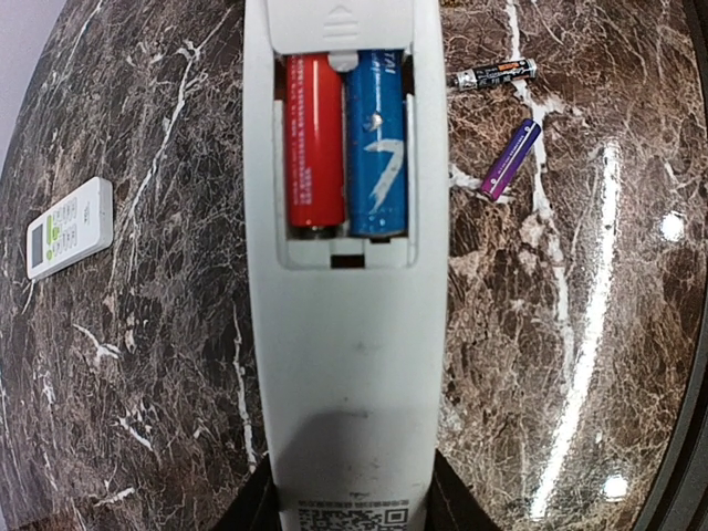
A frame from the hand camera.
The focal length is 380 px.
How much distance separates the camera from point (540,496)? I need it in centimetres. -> Somewhere near 14.4 cm.
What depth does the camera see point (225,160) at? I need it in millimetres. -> I'd estimate 216 mm.
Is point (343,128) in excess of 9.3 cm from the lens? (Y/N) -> N.
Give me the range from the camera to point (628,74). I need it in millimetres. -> Looks like 141 mm.
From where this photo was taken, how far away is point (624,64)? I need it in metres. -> About 0.142 m from the camera.
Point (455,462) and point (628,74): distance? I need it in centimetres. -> It comes to 21.7 cm.
